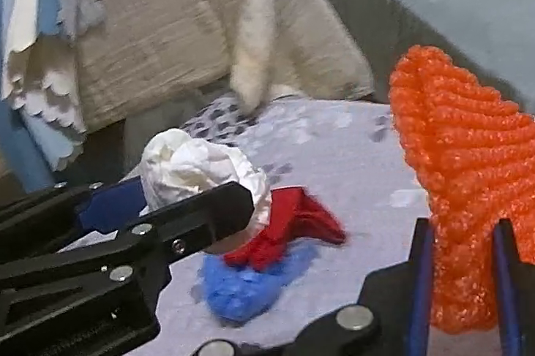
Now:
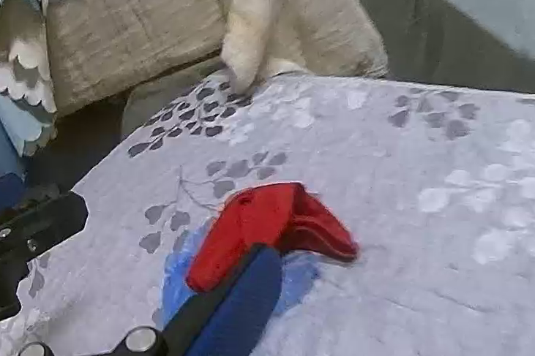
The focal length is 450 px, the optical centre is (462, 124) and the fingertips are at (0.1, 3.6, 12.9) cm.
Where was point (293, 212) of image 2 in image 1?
[298, 209]
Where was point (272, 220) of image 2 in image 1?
[285, 215]
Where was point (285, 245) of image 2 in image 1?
[292, 233]
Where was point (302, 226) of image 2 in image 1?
[305, 218]
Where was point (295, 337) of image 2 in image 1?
[300, 299]
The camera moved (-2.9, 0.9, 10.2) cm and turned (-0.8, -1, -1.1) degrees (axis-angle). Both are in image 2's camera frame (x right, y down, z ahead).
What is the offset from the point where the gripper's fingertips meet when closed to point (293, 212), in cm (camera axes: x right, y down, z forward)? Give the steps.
Match in image 1: (298, 209)
Lens distortion: too large to triangulate
Estimated depth ≈ 27.4 cm
Right of the camera ≈ -11.0 cm
Down from the camera ≈ 5.7 cm
Offset = (right, down, depth) - fingertips = (-11.0, 5.7, 27.4) - (0.1, 3.6, 12.9) = (-11.1, 2.1, 14.5) cm
Would the fingertips close on that exact spot? no
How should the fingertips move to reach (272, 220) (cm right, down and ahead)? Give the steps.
Match in image 1: (285, 215)
Lens distortion: too large to triangulate
Estimated depth ≈ 25.9 cm
Right of the camera ≈ -11.9 cm
Down from the camera ≈ 6.0 cm
Offset = (right, down, depth) - fingertips = (-11.9, 6.0, 25.9) - (0.1, 3.6, 12.9) = (-12.0, 2.4, 13.0) cm
Would the fingertips close on that exact spot? no
